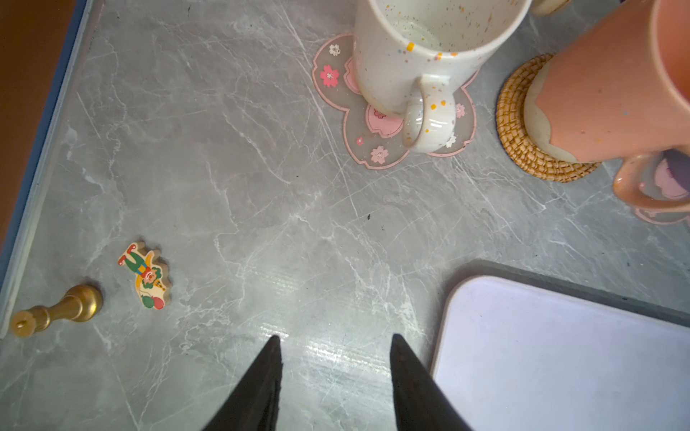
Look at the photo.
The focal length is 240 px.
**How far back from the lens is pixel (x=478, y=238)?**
Estimated at 21.6 centimeters.

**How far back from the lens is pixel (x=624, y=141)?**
Estimated at 15.2 centimeters.

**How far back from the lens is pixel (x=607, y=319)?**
Estimated at 21.2 centimeters.

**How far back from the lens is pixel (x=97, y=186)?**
Estimated at 21.5 centimeters.

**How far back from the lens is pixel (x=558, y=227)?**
Estimated at 21.7 centimeters.

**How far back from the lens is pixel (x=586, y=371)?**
Estimated at 21.2 centimeters.

